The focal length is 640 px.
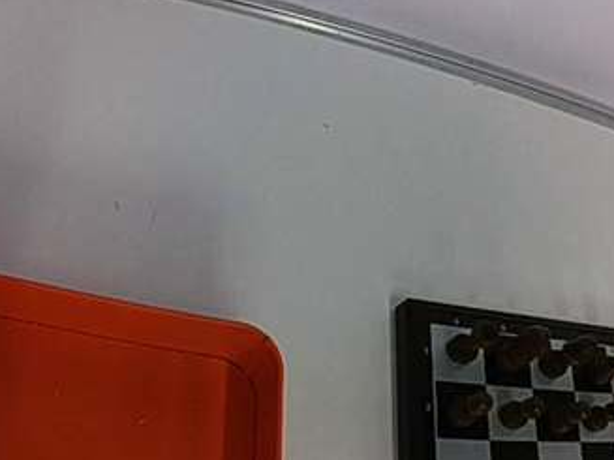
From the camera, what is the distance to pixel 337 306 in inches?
13.70

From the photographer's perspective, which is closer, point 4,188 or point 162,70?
point 4,188

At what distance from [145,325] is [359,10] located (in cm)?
31.6

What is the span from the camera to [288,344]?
0.329m

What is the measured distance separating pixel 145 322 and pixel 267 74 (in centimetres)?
20.6

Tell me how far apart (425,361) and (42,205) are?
8.71 inches

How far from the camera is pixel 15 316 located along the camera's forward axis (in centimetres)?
28.4

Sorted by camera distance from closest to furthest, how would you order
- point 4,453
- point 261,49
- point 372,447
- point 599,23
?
point 4,453 → point 372,447 → point 261,49 → point 599,23

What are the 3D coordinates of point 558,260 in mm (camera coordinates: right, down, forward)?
(172, 21, 415)

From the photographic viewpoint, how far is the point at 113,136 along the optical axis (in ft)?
1.172

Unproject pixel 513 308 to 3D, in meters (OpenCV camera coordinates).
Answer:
(0.129, 0.050, 0.383)

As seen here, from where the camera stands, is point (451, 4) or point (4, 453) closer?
point (4, 453)

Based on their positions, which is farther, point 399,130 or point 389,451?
point 399,130

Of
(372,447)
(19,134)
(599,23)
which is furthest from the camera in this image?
(599,23)

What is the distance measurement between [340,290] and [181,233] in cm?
9.3

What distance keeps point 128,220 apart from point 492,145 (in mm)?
264

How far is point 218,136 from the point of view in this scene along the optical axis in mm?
380

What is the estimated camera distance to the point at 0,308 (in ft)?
0.908

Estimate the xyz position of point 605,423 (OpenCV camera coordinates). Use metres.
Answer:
(0.173, 0.115, 0.334)

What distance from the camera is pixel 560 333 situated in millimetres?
369

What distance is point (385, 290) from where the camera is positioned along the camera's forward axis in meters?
0.363

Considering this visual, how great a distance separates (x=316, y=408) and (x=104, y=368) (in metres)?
0.107

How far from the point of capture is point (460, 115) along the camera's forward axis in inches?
17.87
